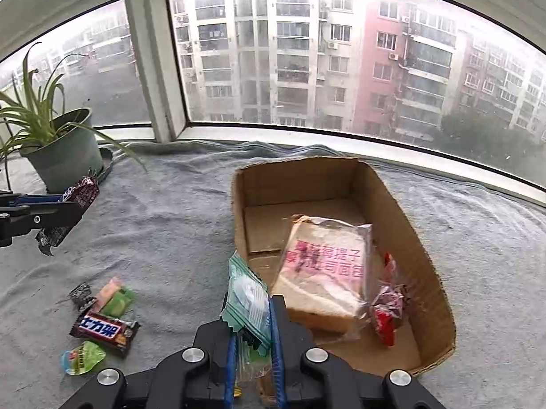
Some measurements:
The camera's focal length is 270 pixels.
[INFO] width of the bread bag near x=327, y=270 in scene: 8.5 centimetres
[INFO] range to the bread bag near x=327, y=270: 24.2 centimetres
